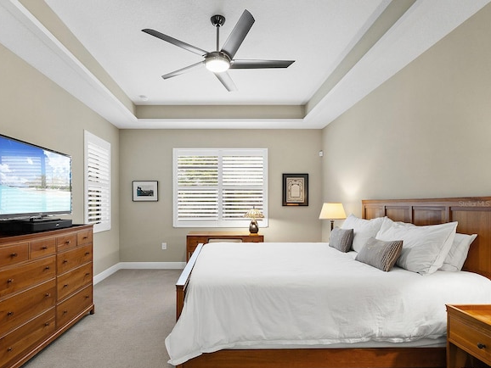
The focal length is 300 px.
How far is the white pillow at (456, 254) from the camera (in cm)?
224.6
